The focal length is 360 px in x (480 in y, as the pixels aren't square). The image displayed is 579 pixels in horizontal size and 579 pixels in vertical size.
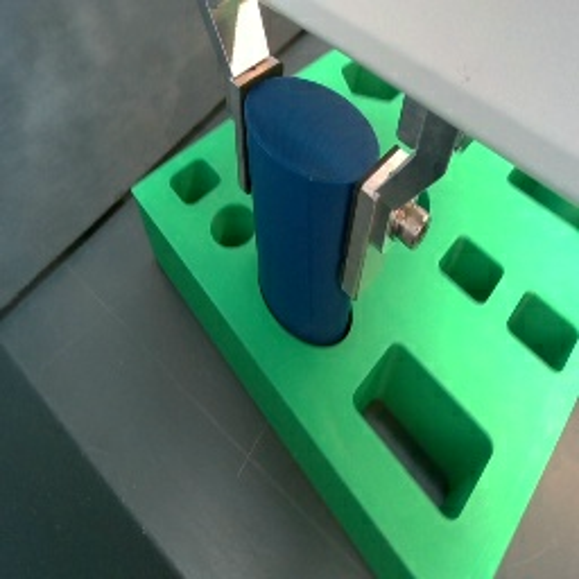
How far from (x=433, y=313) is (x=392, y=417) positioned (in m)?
0.06

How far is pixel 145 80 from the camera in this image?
0.960 ft

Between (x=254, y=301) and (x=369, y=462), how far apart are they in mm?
78

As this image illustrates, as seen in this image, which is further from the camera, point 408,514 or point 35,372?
point 35,372

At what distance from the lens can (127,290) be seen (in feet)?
0.80

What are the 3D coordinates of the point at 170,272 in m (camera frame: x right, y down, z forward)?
(-0.073, -0.010, 0.231)

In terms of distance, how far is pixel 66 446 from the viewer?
189mm

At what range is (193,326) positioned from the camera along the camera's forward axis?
23.2cm

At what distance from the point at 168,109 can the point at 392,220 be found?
0.26 m

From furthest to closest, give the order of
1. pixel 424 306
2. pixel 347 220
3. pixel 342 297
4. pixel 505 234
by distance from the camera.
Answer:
pixel 505 234 → pixel 424 306 → pixel 342 297 → pixel 347 220

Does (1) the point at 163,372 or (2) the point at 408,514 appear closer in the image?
(2) the point at 408,514

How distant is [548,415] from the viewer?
15.3 cm

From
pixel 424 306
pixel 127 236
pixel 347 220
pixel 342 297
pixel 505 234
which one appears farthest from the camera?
pixel 127 236

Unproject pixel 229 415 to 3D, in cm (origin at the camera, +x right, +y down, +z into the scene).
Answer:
(-3.1, 5.3, 20.5)

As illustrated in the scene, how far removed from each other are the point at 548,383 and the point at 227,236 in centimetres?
17.7

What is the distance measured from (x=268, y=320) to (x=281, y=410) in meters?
0.03

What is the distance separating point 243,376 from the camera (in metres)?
0.20

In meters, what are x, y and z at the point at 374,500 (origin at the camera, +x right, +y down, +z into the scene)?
(0.036, 0.062, 0.138)

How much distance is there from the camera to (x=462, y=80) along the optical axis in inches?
2.48

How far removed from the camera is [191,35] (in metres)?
0.32

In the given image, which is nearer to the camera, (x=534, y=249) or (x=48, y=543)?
(x=48, y=543)

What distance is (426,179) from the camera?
0.10m

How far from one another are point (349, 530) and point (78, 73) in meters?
0.29
